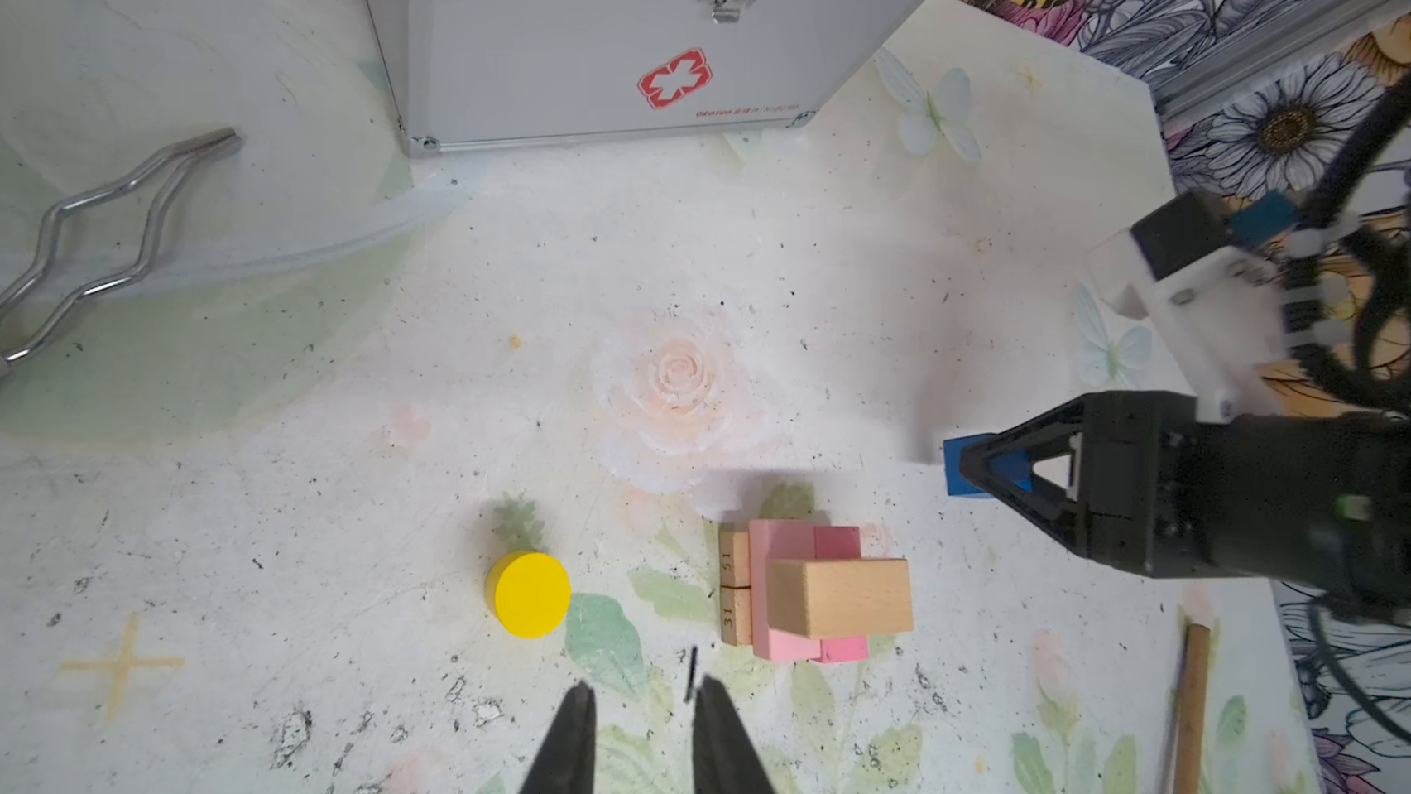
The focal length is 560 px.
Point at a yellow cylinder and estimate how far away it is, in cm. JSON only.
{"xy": [527, 582], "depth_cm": 21.9}
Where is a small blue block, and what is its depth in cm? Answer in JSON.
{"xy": [1012, 465], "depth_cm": 29.5}
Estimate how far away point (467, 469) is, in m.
0.247
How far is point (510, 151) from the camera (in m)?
0.285
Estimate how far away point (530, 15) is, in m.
0.207
